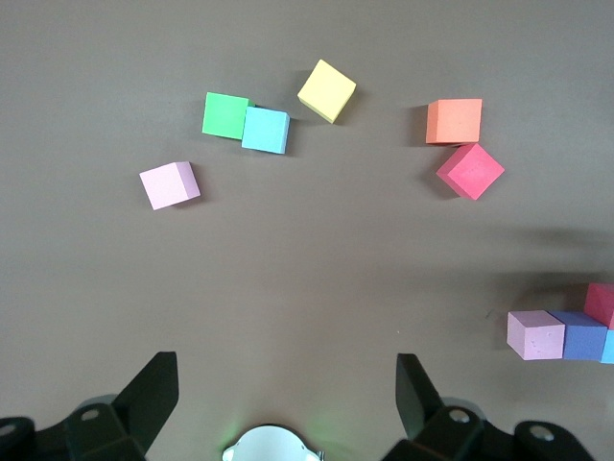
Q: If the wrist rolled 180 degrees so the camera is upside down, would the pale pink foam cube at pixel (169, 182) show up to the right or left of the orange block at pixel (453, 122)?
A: Right.
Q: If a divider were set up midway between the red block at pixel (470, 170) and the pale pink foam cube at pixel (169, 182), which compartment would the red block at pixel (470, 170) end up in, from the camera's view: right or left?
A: Right.
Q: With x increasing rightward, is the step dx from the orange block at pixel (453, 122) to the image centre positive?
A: No.
